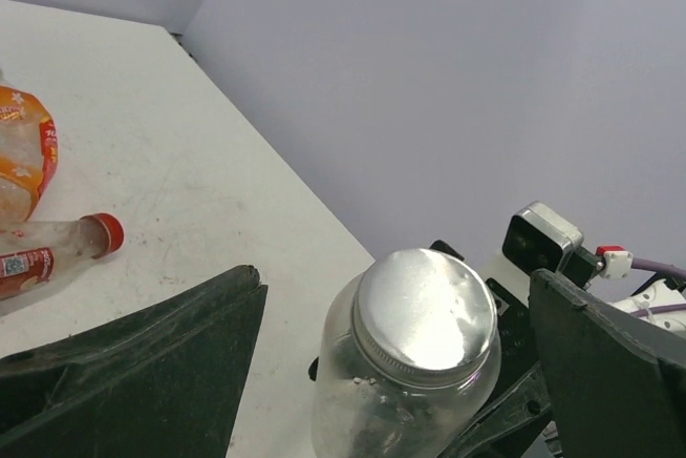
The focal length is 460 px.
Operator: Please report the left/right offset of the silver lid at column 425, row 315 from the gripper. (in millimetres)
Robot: 11 millimetres right
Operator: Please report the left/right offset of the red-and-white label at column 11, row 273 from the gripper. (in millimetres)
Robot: 286 millimetres left
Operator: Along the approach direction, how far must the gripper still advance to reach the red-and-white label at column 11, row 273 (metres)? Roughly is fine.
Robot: About 0.09 metres
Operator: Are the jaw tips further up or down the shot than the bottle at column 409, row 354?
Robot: Up
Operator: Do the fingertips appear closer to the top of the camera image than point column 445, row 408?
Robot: Yes
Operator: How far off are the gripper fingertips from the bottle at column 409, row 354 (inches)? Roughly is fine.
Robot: About 1 inch
